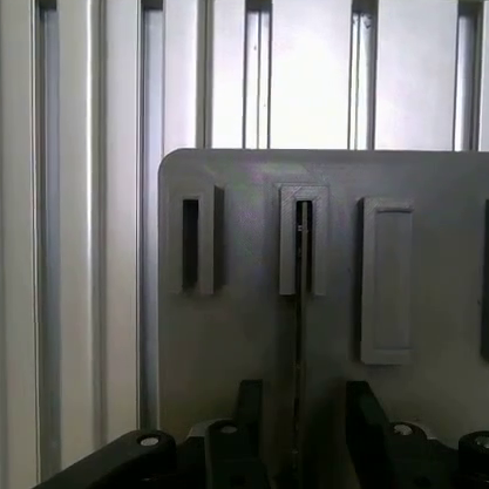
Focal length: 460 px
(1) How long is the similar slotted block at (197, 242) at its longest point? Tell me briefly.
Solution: Roughly 3.3 centimetres.
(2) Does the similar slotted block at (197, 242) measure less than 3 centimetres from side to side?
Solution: yes
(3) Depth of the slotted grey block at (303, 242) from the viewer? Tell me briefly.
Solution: The depth is 14.7 centimetres.
